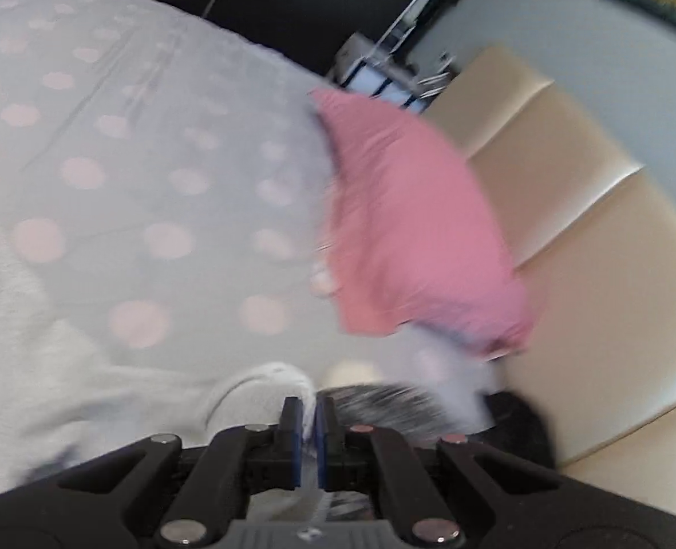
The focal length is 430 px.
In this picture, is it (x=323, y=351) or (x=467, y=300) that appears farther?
(x=467, y=300)

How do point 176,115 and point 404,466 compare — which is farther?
point 176,115

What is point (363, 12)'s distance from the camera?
192.8cm

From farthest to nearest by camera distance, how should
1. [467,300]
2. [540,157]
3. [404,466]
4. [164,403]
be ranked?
[540,157]
[467,300]
[164,403]
[404,466]

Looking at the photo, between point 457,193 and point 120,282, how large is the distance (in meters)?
0.632

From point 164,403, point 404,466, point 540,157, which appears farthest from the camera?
point 540,157

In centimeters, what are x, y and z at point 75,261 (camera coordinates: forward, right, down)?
(41.8, -29.4, -1.9)

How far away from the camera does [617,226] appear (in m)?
0.714

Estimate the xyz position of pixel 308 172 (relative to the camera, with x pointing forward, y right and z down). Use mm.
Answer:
(880, -59, -215)

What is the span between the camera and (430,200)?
0.780 metres

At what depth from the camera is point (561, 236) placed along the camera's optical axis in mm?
831

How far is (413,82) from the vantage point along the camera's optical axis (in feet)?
5.336

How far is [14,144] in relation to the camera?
0.447 meters

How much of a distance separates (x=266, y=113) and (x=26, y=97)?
0.554 m

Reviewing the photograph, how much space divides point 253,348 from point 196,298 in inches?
3.68

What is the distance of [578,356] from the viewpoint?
708 mm

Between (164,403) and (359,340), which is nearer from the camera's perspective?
(164,403)

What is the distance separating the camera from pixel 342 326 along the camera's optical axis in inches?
24.89

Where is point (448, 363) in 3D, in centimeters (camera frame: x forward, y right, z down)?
(73.8, 19.9, 15.6)

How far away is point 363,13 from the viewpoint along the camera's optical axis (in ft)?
6.341

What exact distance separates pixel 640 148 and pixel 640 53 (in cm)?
30.4

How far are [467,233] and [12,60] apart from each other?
2.977 ft

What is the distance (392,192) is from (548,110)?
1.793 feet
